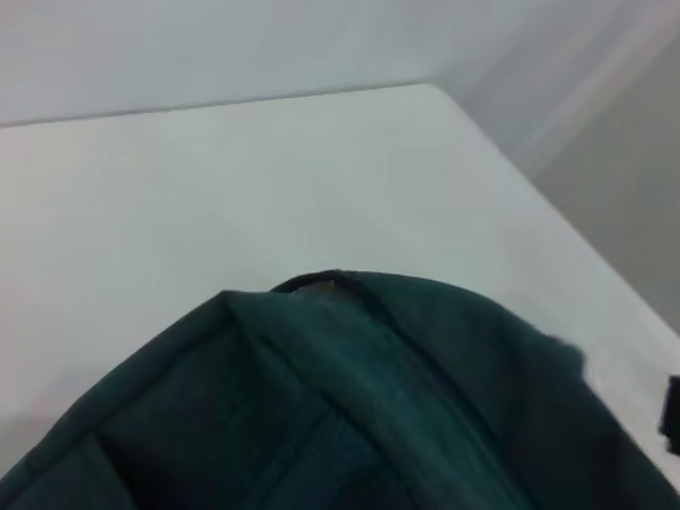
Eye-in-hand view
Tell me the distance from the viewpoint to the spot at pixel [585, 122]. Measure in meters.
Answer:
1.494
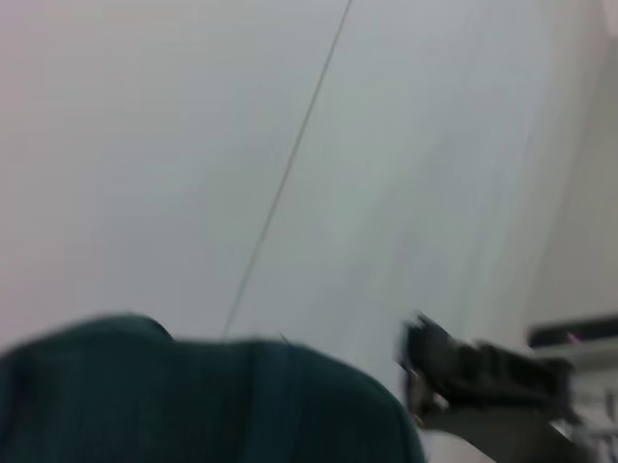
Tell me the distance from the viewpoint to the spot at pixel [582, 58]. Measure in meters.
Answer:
1.483
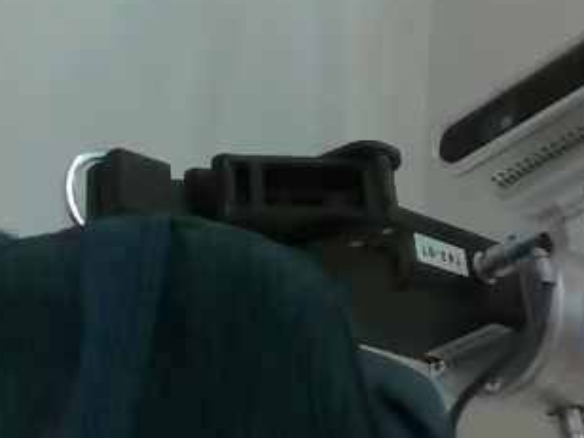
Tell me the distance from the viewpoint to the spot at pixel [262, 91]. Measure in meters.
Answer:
1.054
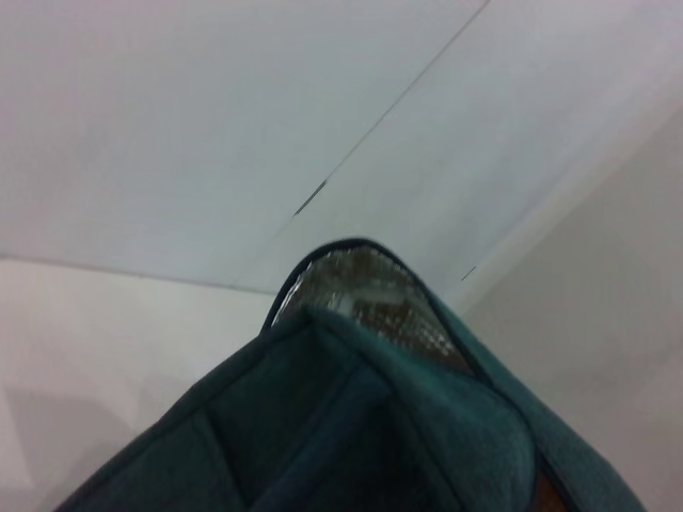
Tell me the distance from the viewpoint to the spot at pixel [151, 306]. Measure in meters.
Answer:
0.516
